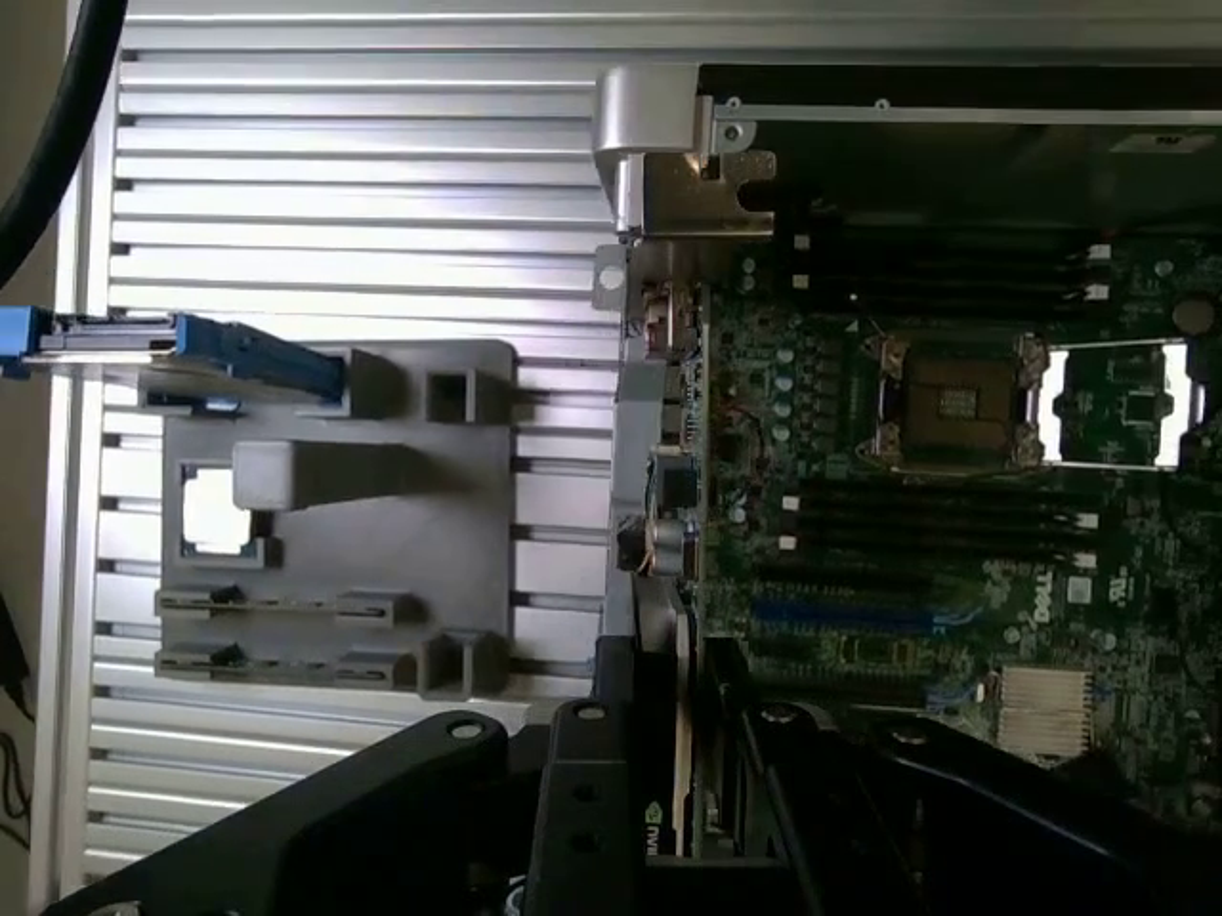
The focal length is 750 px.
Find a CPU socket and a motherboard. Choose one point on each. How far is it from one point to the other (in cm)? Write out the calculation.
CPU socket: at (957, 399), depth ~ 39.1 cm
Motherboard: at (951, 439), depth ~ 39.2 cm
Difference in the image plane ~ 2.1 cm
Depth difference = 39.2 - 39.1 = 0.1 cm
Straight-line distance = sqrt(difference in the image plane**2 + depth difference**2) = sqrt(2.1**2 + 0.1**2) = 2.1 cm
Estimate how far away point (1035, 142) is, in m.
0.28
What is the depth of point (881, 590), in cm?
39.8
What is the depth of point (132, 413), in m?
0.47
